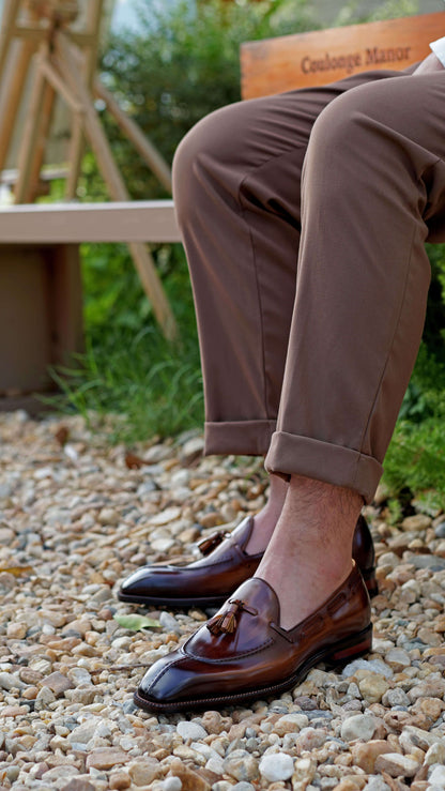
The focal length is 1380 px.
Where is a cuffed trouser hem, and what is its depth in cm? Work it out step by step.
Position in the image: (323, 462)
Opposite edges: (270, 447), (379, 478)
Span in the image = sqrt((379 - 270)^2 + (478 - 447)^2) = 113 px
Physical span ≈ 11.2 cm
Distance = focal length * physical span / span in the image = 1380 * 11.2 / 113 = 136.8 cm
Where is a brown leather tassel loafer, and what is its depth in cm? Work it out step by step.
Position in the image: (223, 572)
Opposite edges: (120, 589), (372, 544)
Span in the image = sqrt((372 - 120)^2 + (589 - 544)^2) = 256 px
Physical span ≈ 30.0 cm
Distance = focal length * physical span / span in the image = 1380 * 30.0 / 256 = 161.7 cm
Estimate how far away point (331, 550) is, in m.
1.429
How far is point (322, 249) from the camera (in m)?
1.380
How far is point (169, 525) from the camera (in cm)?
203.5
